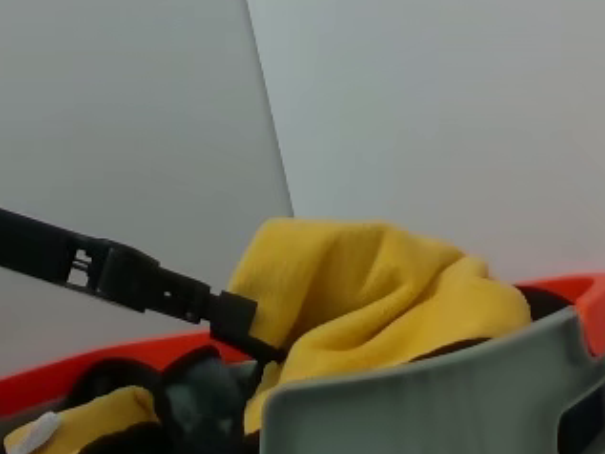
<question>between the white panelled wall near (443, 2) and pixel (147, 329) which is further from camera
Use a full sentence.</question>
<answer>Ranking the white panelled wall near (443, 2) and pixel (147, 329) by depth, the farther comes out as pixel (147, 329).</answer>
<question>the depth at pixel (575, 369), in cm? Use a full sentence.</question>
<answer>In this image, the depth of pixel (575, 369) is roughly 50.6 cm.</answer>
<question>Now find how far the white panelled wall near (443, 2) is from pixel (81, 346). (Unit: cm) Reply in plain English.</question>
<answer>Straight-line distance, pixel (81, 346) to the white panelled wall near (443, 2): 32.9 cm.</answer>
